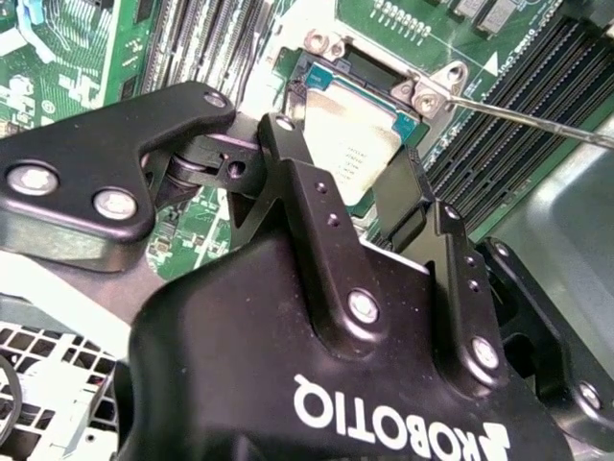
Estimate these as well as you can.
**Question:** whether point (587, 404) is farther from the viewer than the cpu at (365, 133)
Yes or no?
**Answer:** no

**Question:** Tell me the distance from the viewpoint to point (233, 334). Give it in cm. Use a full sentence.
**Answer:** The distance from the camera to point (233, 334) is 6.3 cm.

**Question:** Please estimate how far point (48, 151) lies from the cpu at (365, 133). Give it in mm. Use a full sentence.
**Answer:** The direct distance between point (48, 151) and the cpu at (365, 133) works out to 101 mm.

